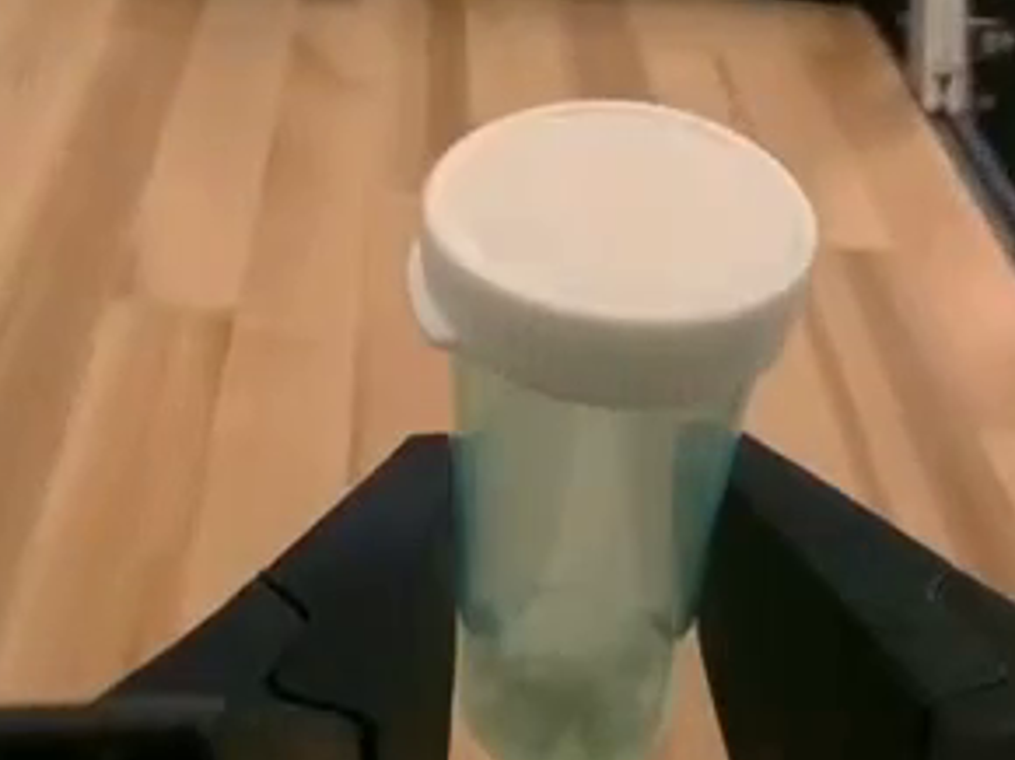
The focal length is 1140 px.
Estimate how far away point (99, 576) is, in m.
0.317
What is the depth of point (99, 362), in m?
0.377
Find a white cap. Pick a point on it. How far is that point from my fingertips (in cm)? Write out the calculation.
Where the fingertips would meet: at (565, 486), depth: about 11.0 cm
White cap: at (614, 243), depth: about 7.1 cm
Ahead = object depth - fingertip depth = 7.1 - 11.0 = -3.9 cm
Right of the fingertips: about 0.0 cm
Down from the fingertips: about -2.2 cm
Straight-line distance = sqrt(ahead^2 + right^2 + down^2) = sqrt((-3.9)^2 + 0.0^2 + (-2.2)^2) = 4.5 cm
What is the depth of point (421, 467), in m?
0.095
